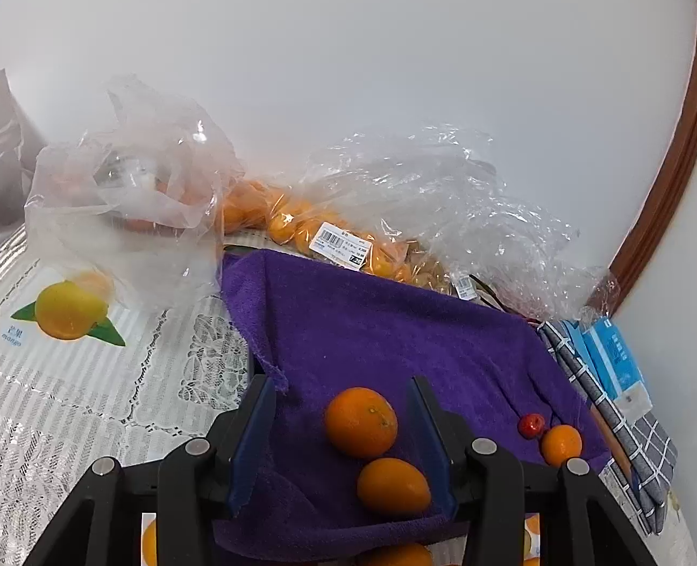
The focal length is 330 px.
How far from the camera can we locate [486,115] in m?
0.391

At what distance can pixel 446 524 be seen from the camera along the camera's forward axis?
12.3 centimetres

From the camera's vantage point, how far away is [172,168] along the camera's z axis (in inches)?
6.96

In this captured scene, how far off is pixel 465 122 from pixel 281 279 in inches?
13.21

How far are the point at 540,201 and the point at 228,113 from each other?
1.603ft

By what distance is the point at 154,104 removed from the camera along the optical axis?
15.8 cm

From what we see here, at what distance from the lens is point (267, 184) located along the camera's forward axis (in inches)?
14.40

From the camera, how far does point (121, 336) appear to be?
171 millimetres

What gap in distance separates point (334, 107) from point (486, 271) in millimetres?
287

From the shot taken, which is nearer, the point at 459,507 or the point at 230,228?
the point at 459,507

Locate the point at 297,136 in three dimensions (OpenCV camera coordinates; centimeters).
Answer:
(-6.1, -18.0, 37.2)

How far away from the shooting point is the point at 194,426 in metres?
0.151

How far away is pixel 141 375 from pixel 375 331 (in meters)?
0.190

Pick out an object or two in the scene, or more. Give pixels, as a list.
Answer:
- tablecloth (13,341)

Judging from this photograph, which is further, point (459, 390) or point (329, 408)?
point (459, 390)

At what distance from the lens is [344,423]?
0.162m

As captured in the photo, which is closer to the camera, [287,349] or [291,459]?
[291,459]

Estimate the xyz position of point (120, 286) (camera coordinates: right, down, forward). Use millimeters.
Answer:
(-166, 1, 200)
